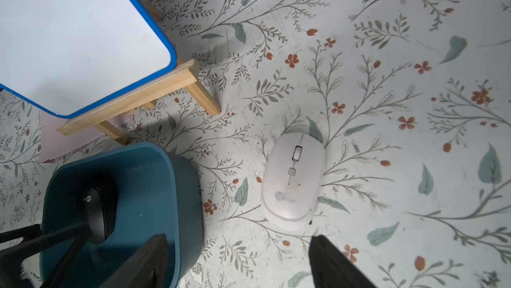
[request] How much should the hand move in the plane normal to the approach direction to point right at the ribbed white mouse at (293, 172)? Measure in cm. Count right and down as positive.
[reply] 5.4, 3.0
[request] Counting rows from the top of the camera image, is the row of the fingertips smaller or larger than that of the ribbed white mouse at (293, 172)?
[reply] larger
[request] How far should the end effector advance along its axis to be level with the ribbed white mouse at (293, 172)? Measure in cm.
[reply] 9.7
